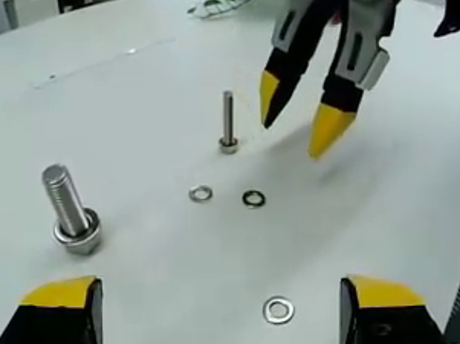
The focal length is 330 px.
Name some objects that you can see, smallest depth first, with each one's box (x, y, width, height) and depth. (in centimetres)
silver metal washer: [263, 297, 32, 29]; 17.6 cm
silver metal bolt: [41, 164, 60, 91]; 20.2 cm
silver metal washer: [188, 185, 24, 18]; 26.4 cm

